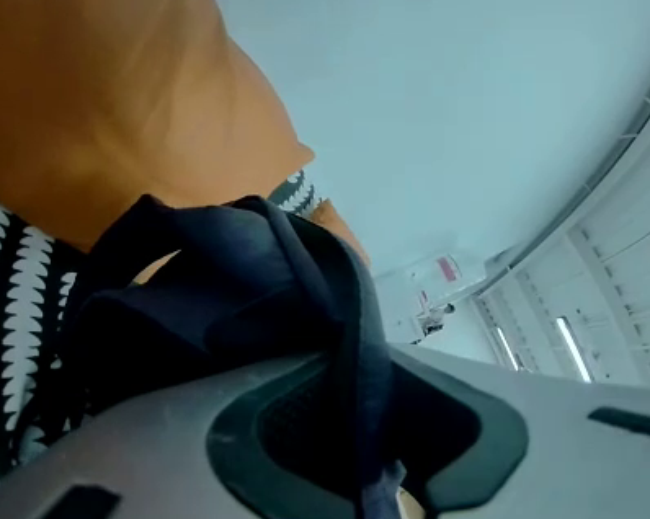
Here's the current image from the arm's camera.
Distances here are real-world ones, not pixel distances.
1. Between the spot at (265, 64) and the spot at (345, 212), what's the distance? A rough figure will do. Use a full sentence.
The spot at (345, 212) lies at a distance from the spot at (265, 64) of about 0.58 m.
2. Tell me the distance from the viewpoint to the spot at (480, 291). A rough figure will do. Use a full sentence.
The spot at (480, 291) has a depth from the camera of 4.58 m.
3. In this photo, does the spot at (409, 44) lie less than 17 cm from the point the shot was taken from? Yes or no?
no
